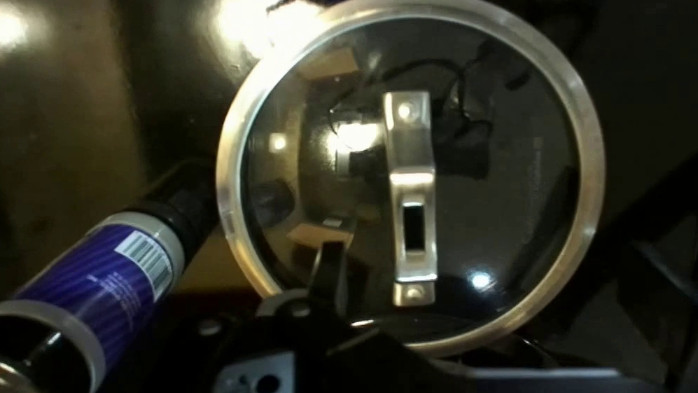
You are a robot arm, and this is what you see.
Q: Distance of the lid at [412, 168] from the lens?
Options: 4.3 centimetres | 20.6 centimetres | 44.7 centimetres | 9.5 centimetres
A: 20.6 centimetres
Q: How far does the camera sit from the surface at [8, 8]?
Options: 6.4 centimetres | 9.8 centimetres | 23.5 centimetres | 15.2 centimetres
A: 23.5 centimetres
Q: Measure the purple-labelled bottle at [99, 287] to the lid at [412, 168], straight line.
Options: 29.3 centimetres | 12.7 centimetres | 19.3 centimetres | 8.4 centimetres
A: 12.7 centimetres
Q: What depth would a depth sensor at the camera report for the purple-labelled bottle at [99, 287]?
Options: 28.8 centimetres | 41.4 centimetres | 13.9 centimetres | 20.0 centimetres
A: 20.0 centimetres
